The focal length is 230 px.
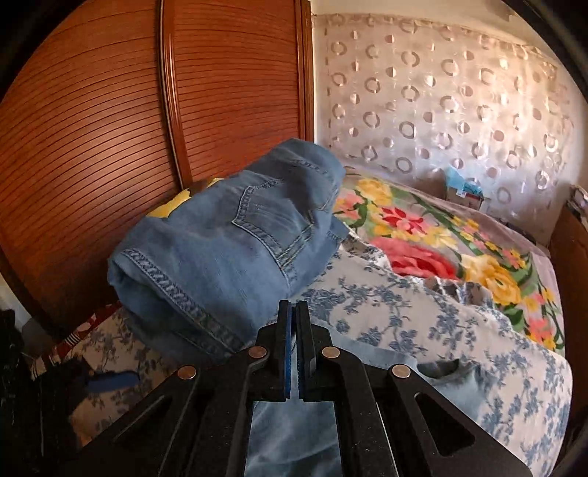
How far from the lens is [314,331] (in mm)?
94

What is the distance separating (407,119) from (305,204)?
184.5 cm

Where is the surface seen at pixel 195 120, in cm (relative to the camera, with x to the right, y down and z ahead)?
(-32.4, -44.1, 62.9)

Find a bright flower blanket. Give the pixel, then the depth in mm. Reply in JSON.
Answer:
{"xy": [423, 235], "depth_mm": 821}

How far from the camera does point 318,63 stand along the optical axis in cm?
156.5

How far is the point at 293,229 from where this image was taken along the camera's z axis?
198 millimetres

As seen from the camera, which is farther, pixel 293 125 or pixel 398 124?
pixel 398 124

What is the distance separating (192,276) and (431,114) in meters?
1.958

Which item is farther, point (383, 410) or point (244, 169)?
point (244, 169)

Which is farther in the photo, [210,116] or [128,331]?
[210,116]

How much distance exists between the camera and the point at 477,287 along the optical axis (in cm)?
52.0

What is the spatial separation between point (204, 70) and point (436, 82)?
5.402 ft

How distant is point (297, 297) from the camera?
0.268m

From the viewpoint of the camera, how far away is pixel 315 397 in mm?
66

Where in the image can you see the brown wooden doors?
[110, 110]

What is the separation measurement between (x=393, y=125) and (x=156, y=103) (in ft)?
5.713

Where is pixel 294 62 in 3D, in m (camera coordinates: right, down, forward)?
(0.012, -0.916, 0.823)

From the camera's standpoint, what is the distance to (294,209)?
209mm

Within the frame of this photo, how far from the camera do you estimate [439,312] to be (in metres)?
0.232
